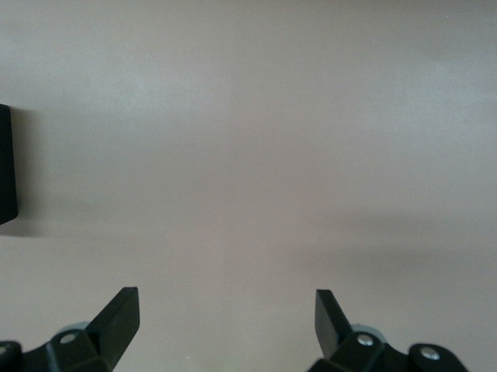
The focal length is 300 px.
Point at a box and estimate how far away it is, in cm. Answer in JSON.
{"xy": [6, 167], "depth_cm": 55.8}
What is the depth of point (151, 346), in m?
0.637
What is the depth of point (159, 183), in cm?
57.6
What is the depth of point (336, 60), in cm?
52.6
